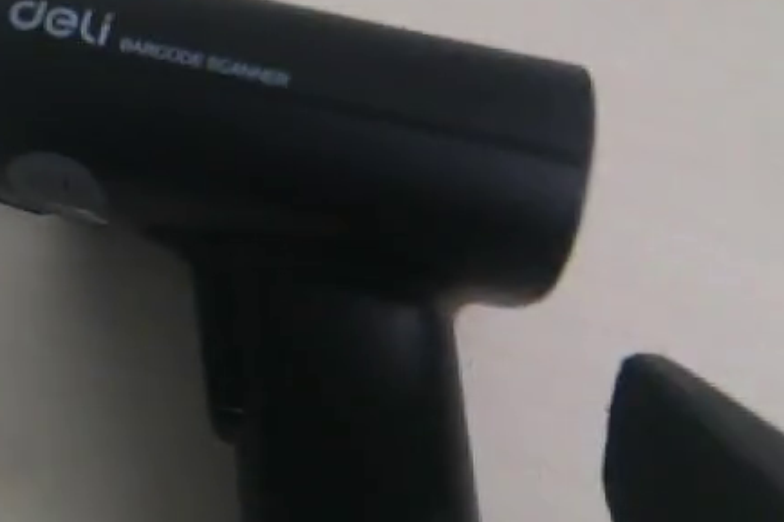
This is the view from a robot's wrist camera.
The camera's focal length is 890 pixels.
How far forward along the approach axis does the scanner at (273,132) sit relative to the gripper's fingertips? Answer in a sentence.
The gripper's remaining advance to be level with the scanner at (273,132) is 0.024 m.

